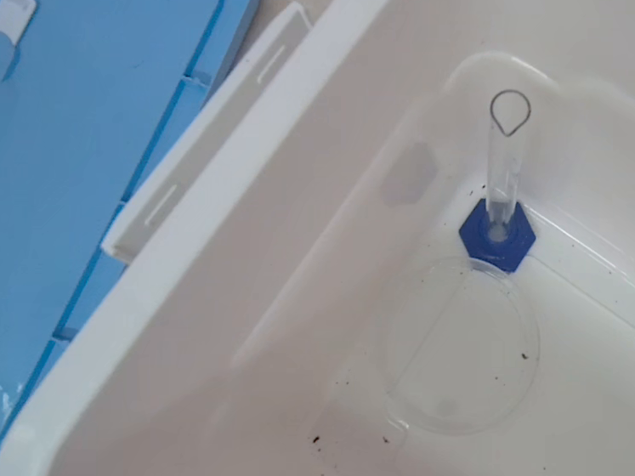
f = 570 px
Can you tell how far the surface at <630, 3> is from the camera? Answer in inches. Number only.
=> 6.7
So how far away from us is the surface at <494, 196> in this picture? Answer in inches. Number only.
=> 11.3
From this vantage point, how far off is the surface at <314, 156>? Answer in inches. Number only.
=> 7.3
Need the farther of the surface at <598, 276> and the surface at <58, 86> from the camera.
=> surface at <58, 86>
